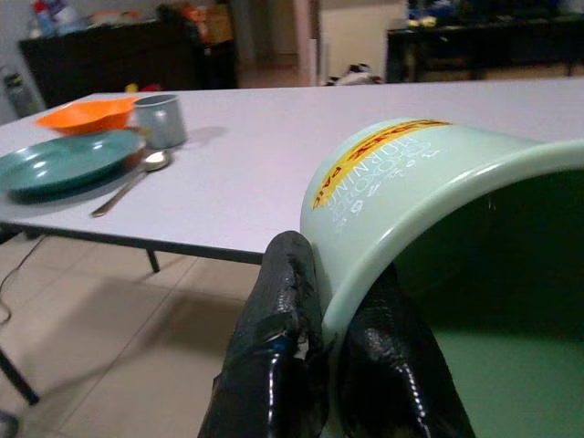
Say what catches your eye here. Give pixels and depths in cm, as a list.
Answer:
- cup (429, 210): 6.2 cm

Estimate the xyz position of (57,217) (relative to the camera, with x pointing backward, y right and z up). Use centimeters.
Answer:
(-44.8, -28.4, -0.1)

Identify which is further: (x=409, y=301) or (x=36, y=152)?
(x=36, y=152)

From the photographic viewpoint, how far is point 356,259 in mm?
66

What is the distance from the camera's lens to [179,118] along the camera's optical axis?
0.63 meters

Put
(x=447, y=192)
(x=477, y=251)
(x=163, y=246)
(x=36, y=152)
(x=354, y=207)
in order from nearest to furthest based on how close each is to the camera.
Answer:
(x=447, y=192) < (x=354, y=207) < (x=477, y=251) < (x=163, y=246) < (x=36, y=152)

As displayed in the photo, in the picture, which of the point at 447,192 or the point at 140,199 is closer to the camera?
the point at 447,192

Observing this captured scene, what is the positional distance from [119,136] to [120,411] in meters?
0.72

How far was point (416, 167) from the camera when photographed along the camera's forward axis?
7.7cm

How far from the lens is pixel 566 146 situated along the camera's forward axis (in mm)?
59

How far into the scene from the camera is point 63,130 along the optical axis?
61.8 cm

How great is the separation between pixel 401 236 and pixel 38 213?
0.52 meters

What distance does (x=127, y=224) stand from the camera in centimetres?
41.8

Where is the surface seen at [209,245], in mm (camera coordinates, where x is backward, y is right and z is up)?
(-362, -81, -28)

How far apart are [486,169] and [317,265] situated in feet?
0.13

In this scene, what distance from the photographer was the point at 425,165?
7.5 centimetres

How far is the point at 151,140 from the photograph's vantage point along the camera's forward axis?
1.945ft

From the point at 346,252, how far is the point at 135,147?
0.57m
